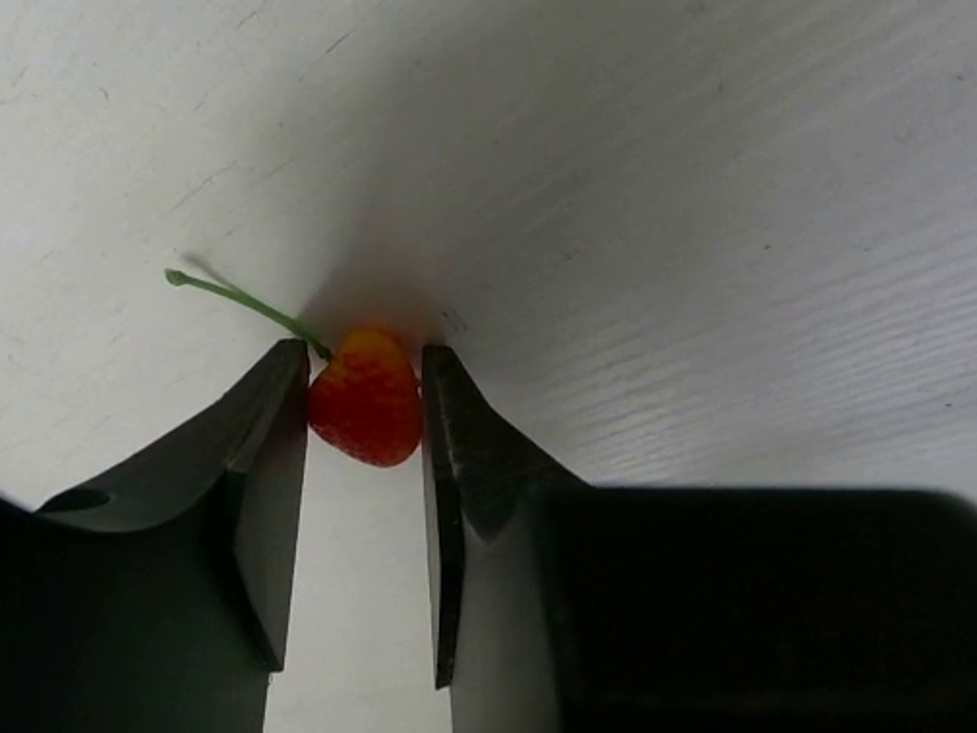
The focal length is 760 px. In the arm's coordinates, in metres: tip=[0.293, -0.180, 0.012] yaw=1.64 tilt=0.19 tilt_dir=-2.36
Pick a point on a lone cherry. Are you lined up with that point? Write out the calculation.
Lone cherry: pixel (364, 399)
Going straight down, the gripper lands at: (366, 361)
Error right in the image ~ 0.002 m
Error up in the image ~ 0.007 m (measured parallel to the ground, though from here the point appears below the landing spot)
Image right, in the arm's axes = (cos(yaw), sin(yaw)) = (cos(1.64), sin(1.64)) = (-0.069, 0.998)
Image up, in the arm's axes = (-sin(yaw), cos(yaw)) = (-0.998, -0.069)
Move = error right * image right + error up * image up = 0.002 * (-0.069, 0.998) + 0.007 * (-0.998, -0.069) = (-0.007, 0.002) m
New position = tip + move = (0.293, -0.180) + (-0.007, 0.002) = (0.286, -0.178) m
Length of the move = sqrt((-0.007)**2 + 0.002**2) = 0.007 m
Lined up (within 0.02 m)? 0.007 < 0.02, so yes
